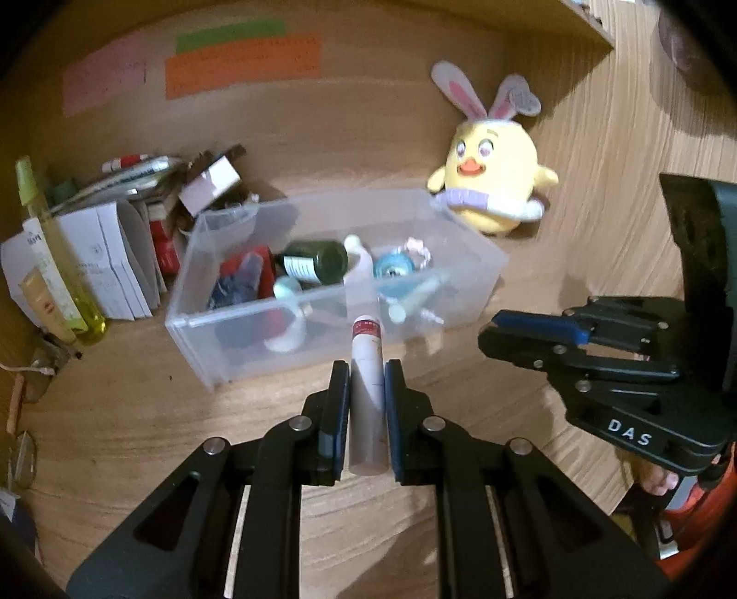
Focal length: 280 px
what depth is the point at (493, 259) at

231 millimetres

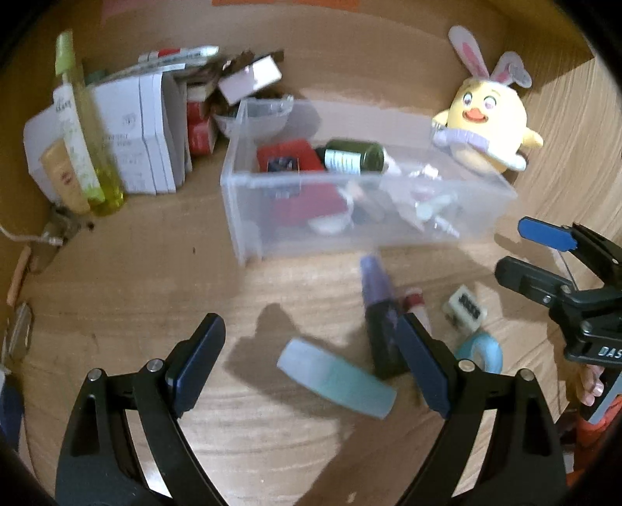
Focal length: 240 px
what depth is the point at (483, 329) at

154 millimetres

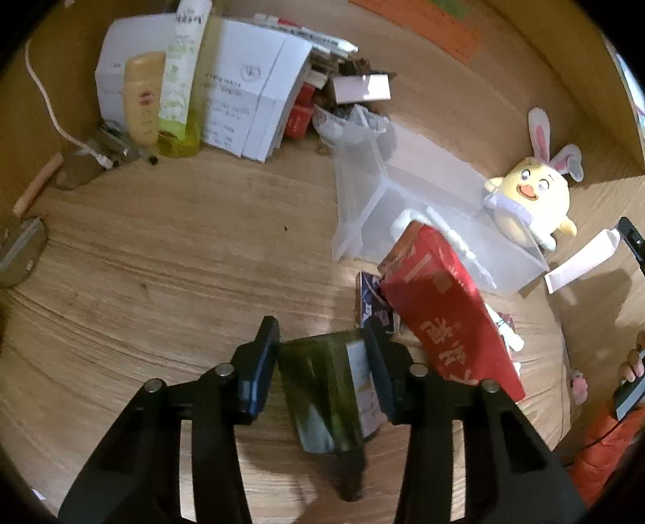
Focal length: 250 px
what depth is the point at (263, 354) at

87 millimetres

